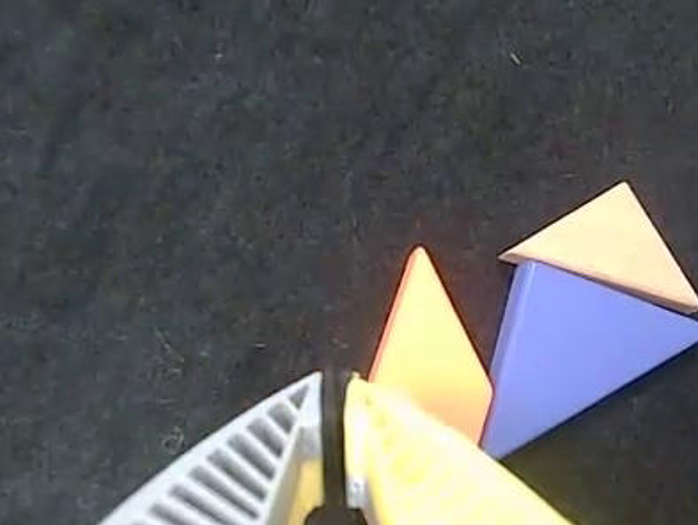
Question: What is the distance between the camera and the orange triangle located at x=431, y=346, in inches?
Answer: That's 6.6 in.

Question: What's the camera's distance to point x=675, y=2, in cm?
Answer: About 20.6 cm.

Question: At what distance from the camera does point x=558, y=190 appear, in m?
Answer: Close to 0.189 m.

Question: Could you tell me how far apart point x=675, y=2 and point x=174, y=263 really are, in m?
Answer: 0.143 m or so.

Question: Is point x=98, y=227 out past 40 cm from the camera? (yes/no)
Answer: no

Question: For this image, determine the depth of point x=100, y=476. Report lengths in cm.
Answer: Around 15.7 cm.

